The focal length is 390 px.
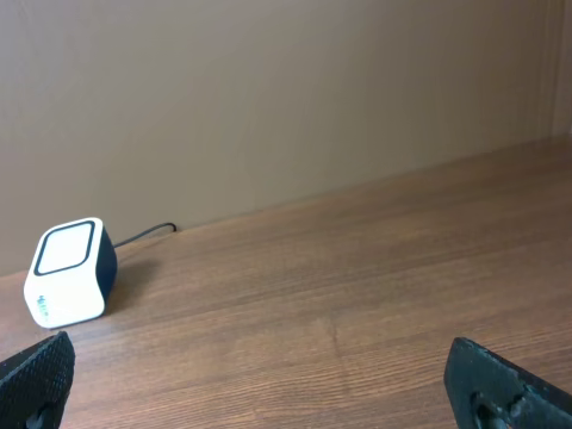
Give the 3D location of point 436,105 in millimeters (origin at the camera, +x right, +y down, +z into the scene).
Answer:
(230, -167, 607)

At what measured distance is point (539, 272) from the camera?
0.380 metres

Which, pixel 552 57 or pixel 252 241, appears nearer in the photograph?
pixel 252 241

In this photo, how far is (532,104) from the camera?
24.82 inches

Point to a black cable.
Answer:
[145,232]

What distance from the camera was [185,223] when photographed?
62.7cm

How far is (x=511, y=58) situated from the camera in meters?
0.595

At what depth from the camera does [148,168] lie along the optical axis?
1.897ft

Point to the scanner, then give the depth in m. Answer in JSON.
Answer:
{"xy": [73, 273], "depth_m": 0.436}

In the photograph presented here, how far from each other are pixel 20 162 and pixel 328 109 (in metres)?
0.465

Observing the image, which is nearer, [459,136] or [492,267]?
[492,267]

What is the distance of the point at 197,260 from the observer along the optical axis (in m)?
0.529

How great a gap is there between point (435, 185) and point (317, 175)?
17.7 centimetres

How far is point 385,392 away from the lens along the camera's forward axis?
29.4 cm

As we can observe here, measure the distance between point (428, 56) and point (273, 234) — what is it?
1.125ft

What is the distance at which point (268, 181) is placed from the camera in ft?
2.027

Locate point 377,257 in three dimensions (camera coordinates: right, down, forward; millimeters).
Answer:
(104, 50, 453)

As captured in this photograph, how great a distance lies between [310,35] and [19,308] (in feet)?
1.812
